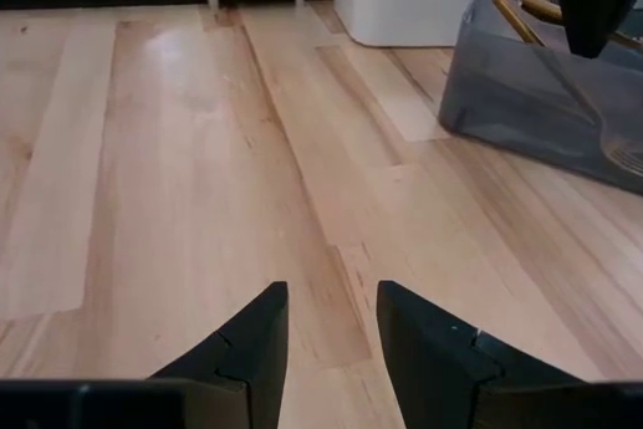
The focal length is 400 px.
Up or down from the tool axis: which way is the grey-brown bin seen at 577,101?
Up
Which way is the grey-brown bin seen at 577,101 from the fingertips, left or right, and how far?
Right by 18.0 cm
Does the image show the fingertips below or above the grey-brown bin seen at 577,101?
Below
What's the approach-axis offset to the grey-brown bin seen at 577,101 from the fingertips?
19.3 cm
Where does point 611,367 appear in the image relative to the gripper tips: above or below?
Below
